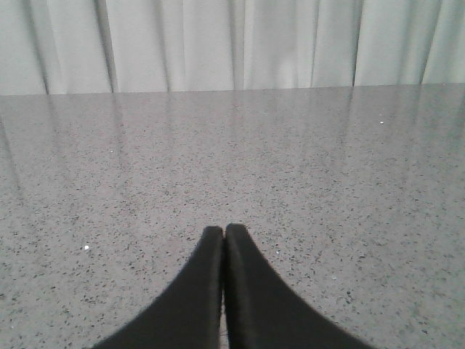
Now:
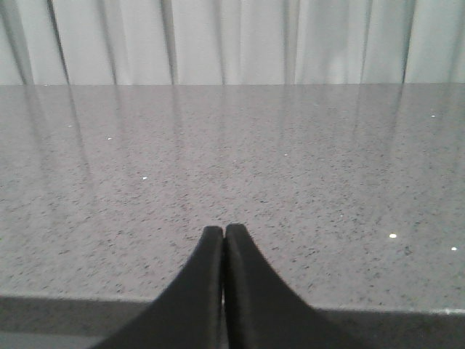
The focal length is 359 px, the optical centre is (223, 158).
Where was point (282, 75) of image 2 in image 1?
[231, 81]
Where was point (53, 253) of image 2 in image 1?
out of view
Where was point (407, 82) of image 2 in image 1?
[356, 85]
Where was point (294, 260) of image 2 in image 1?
hidden
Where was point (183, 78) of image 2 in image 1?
[123, 85]
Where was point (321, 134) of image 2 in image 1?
[267, 147]
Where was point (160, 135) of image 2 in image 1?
[87, 154]
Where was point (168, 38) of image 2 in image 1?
[105, 42]
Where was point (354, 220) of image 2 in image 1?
[295, 255]
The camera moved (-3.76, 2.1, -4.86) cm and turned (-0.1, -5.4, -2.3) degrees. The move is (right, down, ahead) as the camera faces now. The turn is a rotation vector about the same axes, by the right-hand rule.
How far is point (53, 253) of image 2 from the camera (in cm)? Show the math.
In image 1: out of view, so can't triangulate
Depth ≈ 28.4 cm
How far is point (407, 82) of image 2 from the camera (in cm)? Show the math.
In image 1: (356, 85)
Lens distortion: small
Without the rotation = (356, 85) rotated by (0.1, 5.4, 2.3) degrees = (399, 88)
Disparity in x = 399 - 407 = -8 px, too small to triangulate
Depth ≈ 77.6 cm
